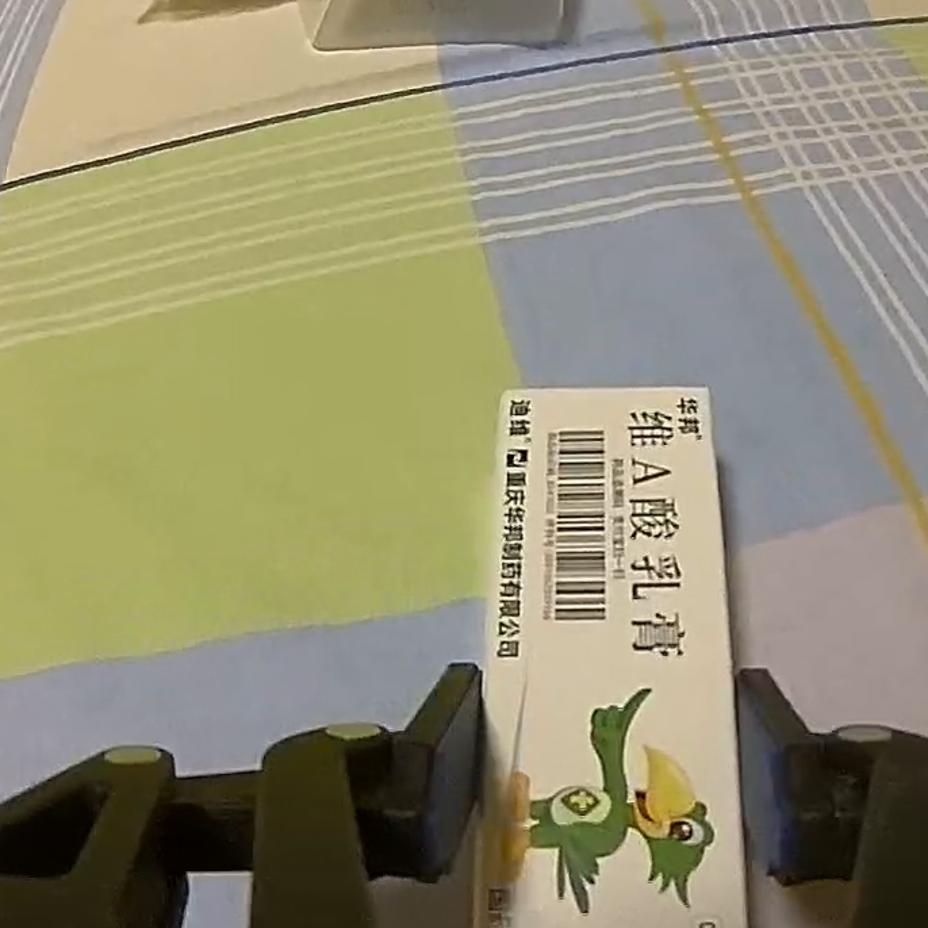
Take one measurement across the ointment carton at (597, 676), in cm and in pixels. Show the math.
Real size ≈ 3.6 cm
Edges: (493, 678), (734, 675)
Apparent size = √((734 - 493)² + (678 - 675)²) = 241 px
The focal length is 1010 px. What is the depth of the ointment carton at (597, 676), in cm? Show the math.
Depth = focal length · real size / apparent size = 1010 · 3.6 / 241 = 15.1 cm
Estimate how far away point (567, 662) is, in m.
0.149
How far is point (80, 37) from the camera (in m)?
0.312
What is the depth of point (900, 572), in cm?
19.2
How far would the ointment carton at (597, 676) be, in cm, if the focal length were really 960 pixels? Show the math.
Depth = focal length · real size / apparent size = 960 · 3.6 / 241 = 14.3 cm
